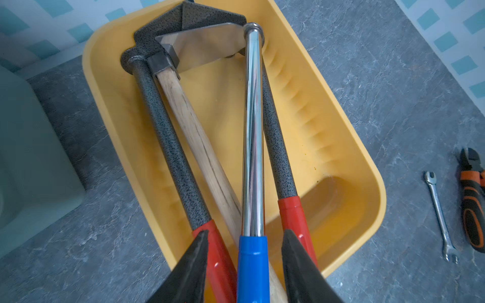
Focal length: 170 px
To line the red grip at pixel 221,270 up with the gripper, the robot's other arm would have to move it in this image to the right.
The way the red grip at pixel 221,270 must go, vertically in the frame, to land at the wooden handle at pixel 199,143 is up.
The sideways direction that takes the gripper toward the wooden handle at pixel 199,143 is left.
